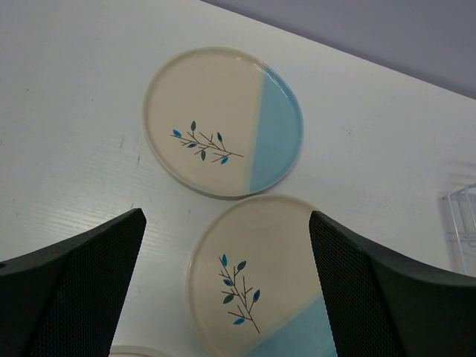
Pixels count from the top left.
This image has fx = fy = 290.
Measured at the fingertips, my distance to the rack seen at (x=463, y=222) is 17.6 in.
